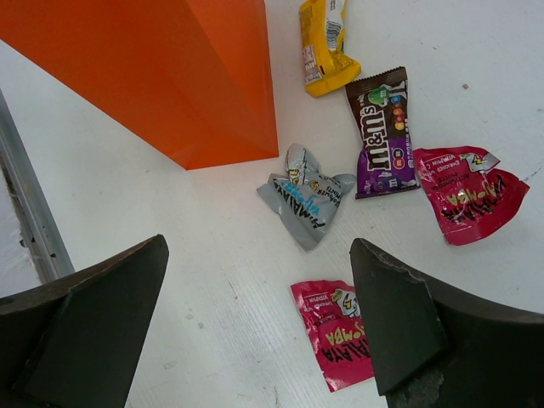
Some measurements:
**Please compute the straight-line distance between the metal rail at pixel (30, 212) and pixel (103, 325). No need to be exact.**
423 mm.

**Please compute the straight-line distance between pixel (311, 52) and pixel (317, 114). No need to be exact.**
65 mm.

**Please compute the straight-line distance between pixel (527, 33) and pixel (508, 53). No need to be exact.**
28 mm.

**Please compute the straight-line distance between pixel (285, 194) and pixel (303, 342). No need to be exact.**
149 mm.

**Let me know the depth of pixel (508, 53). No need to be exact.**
348 mm.

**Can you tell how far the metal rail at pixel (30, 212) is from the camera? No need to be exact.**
424 mm.

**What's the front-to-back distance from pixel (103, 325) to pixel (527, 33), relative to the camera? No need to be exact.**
254 mm.

